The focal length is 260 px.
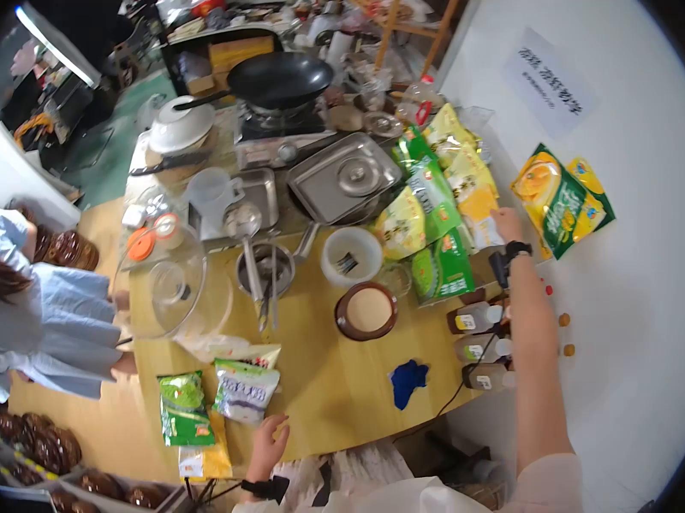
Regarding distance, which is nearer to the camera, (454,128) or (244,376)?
(244,376)

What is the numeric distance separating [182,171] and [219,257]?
0.319 m

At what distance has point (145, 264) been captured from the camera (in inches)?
23.17

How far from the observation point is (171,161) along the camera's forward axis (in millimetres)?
643

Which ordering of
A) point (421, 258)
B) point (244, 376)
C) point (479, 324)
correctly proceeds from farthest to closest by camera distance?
point (421, 258) > point (479, 324) > point (244, 376)

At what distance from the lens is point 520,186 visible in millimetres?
585

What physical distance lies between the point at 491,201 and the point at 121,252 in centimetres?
101.7

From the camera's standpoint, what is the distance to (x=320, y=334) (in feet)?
2.141

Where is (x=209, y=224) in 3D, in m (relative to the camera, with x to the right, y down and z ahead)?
(-0.347, -0.087, 0.623)

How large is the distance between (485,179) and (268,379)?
685mm

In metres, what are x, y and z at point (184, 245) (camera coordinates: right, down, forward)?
(-0.419, -0.030, 0.609)

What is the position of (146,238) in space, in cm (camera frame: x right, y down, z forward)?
(-57.8, -5.7, 62.3)

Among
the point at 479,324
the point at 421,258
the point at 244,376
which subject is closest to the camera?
the point at 244,376

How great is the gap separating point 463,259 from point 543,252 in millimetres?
275

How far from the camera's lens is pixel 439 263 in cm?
60.5

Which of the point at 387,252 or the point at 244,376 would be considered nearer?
the point at 244,376

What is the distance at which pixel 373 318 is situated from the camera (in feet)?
1.817

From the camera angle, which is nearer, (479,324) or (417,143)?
(479,324)

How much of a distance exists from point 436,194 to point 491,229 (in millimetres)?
186

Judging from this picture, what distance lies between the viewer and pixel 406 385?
0.623m

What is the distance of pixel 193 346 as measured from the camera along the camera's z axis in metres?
0.460

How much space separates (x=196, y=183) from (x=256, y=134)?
0.266 meters

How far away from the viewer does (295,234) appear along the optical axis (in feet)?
1.983
